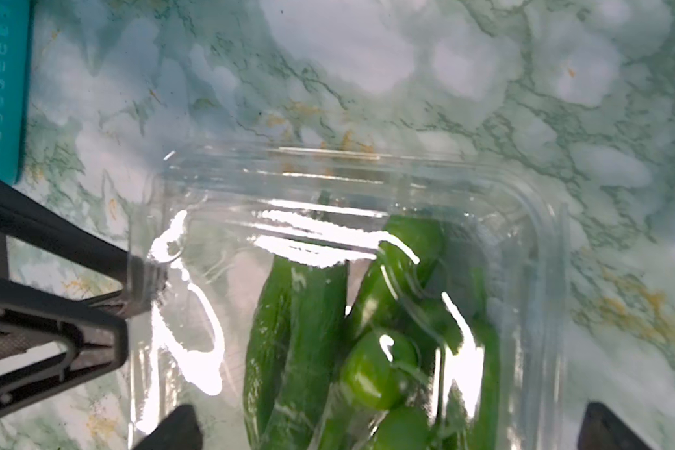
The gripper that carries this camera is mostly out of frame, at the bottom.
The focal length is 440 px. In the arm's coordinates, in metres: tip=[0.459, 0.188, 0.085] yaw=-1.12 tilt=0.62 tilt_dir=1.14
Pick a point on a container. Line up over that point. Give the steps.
Container: at (433, 241)
Spot straight below the gripper: (434, 360)
Error right in the picture ≈ -0.002 m
Error up in the picture ≈ 0.033 m
Picture right, in the arm's axes = (cos(yaw), sin(yaw)) = (cos(-1.12), sin(-1.12)) = (0.436, -0.900)
Picture up, in the arm's axes = (-sin(yaw), cos(yaw)) = (0.900, 0.436)
Move = error right × picture right + error up × picture up = -0.002 × (0.436, -0.900) + 0.033 × (0.900, 0.436) = (0.029, 0.016) m
Goal = tip + move = (0.459, 0.188) + (0.029, 0.016) = (0.488, 0.204) m
Distance to move = √(0.029² + 0.016²) = 0.033 m
Lined up before moving (within 0.02 m)? 0.033 ≥ 0.02, so no
